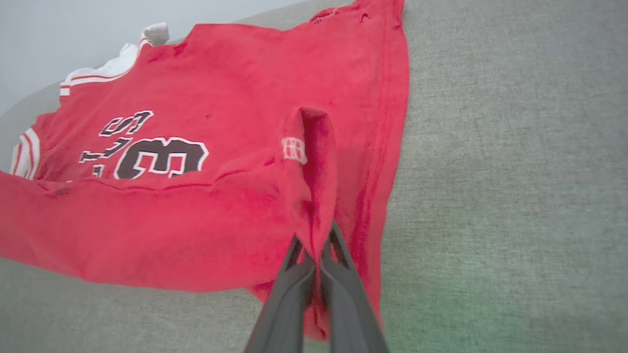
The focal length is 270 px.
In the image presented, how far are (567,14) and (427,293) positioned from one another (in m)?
0.22

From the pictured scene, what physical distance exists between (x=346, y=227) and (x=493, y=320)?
3.00 inches

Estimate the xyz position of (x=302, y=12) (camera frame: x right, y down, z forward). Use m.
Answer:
(-0.012, -0.174, 0.283)

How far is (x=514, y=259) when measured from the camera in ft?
0.40

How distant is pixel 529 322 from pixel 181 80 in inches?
11.87

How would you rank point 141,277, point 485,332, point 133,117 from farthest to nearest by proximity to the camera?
point 133,117, point 141,277, point 485,332

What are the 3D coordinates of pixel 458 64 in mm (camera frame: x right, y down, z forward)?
(98, -76, 182)

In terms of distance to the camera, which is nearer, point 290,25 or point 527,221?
point 527,221

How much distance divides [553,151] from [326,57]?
156 mm

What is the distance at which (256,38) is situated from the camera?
9.18 inches

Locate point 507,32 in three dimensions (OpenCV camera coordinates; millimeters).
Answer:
(136, -101, 186)

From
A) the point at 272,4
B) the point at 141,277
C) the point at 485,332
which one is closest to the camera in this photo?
the point at 485,332

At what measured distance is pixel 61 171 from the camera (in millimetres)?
241

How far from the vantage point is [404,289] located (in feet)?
0.43

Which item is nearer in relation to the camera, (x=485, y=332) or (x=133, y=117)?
(x=485, y=332)

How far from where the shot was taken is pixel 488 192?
13.8 centimetres

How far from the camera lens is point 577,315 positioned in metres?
0.11

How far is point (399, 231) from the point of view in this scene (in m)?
0.14

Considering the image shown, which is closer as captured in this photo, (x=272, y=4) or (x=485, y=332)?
(x=485, y=332)

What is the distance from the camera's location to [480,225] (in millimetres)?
132

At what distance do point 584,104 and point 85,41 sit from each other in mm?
806

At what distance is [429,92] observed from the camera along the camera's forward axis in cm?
17.7

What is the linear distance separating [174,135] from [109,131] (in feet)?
0.29
